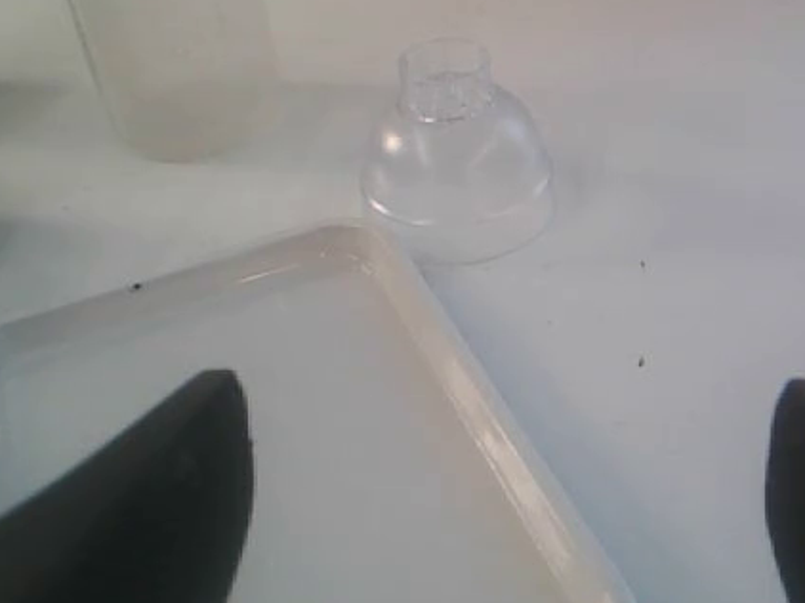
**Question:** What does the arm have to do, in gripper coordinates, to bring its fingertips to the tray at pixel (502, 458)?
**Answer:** 0.1 cm to the right, 10.7 cm down, 16.1 cm forward.

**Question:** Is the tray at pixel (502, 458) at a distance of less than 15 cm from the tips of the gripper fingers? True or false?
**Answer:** False.

